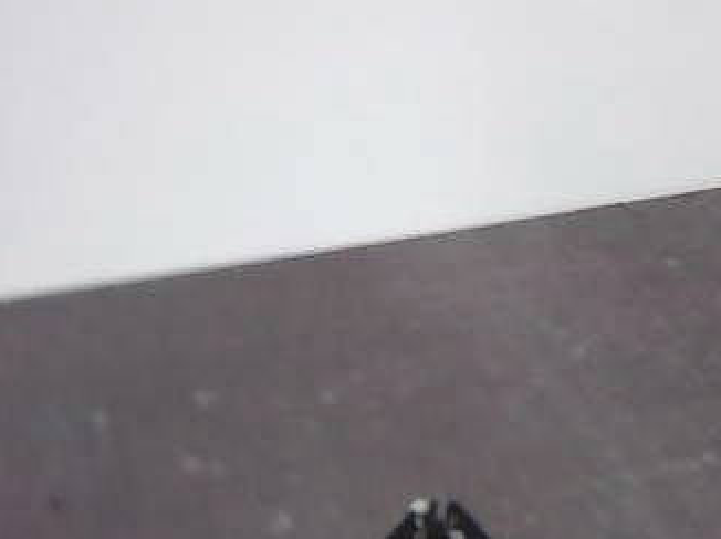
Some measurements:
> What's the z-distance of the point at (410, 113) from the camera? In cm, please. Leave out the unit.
81.2
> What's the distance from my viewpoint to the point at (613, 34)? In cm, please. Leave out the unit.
82.9
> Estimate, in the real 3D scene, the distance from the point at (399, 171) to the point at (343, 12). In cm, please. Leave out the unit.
13.8
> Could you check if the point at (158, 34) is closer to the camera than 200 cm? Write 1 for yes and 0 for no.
1
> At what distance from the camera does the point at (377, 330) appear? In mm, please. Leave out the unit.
732
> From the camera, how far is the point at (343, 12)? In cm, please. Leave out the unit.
76.1
